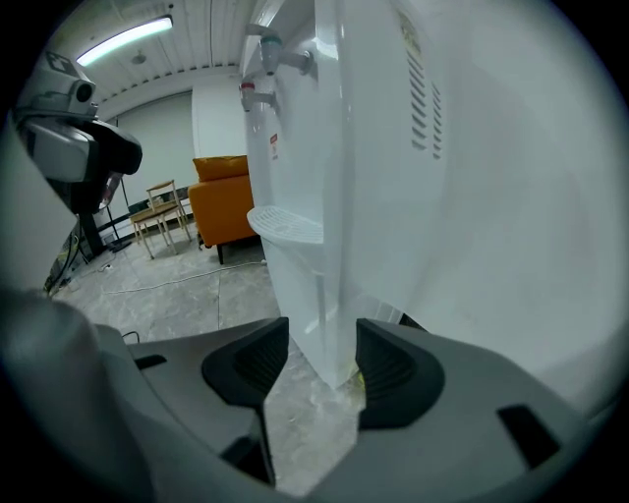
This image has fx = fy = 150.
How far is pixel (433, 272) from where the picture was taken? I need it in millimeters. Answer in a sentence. Along the camera's viewing axis, pixel (433, 272) is 312 millimeters out.
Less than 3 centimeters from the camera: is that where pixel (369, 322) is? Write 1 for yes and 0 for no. 0
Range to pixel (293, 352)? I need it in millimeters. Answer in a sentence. Pixel (293, 352) appears at a camera distance of 425 millimeters.
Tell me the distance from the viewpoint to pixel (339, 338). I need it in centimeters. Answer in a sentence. The estimated depth of pixel (339, 338) from the camera is 17.1 centimeters.
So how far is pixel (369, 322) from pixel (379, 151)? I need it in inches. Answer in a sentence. The estimated distance from pixel (379, 151) to pixel (369, 322) is 4.6 inches.
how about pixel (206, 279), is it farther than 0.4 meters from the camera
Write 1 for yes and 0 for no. 1
